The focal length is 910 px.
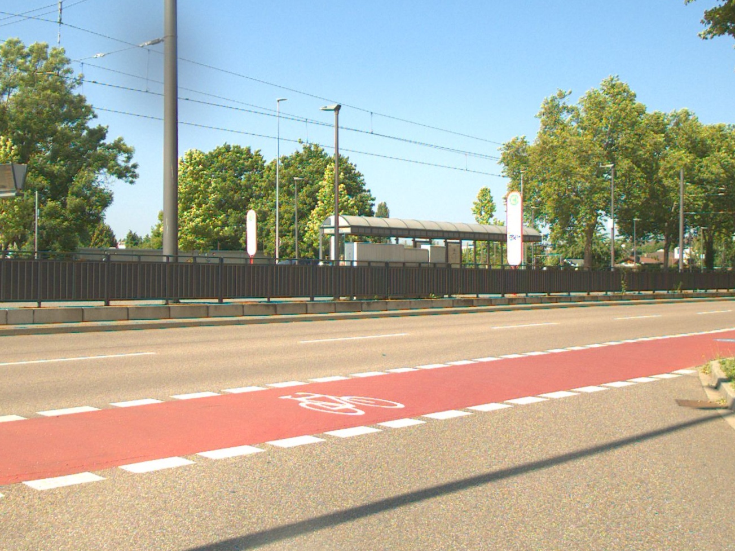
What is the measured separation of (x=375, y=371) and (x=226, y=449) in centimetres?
522

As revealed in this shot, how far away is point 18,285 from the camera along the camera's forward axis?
15.7 m

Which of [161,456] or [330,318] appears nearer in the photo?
[161,456]

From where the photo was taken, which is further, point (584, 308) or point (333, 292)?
point (584, 308)

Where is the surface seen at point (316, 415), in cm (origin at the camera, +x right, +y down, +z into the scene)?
(-49, 129, 880)

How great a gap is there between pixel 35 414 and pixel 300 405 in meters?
2.58

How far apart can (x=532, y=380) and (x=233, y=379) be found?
3.80 metres

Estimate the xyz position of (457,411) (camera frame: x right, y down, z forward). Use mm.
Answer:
(906, 1321, 9341)

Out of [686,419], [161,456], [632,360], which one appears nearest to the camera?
[161,456]

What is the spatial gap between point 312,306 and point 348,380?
990 cm

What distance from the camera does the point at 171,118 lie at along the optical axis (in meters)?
18.7

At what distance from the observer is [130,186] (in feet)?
220

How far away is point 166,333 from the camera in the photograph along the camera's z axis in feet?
57.0

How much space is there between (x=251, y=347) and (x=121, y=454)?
26.6 feet

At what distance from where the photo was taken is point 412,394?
10264 mm

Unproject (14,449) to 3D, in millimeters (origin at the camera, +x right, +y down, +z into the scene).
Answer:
(-2683, 1260, 6863)

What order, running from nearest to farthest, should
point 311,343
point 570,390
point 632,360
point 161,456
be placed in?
point 161,456 → point 570,390 → point 632,360 → point 311,343

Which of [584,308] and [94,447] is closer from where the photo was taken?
[94,447]

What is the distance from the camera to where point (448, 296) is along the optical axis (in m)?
25.7

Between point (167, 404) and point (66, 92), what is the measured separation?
5751 cm

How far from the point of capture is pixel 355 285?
22.7 meters

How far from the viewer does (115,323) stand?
672 inches

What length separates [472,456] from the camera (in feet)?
23.7
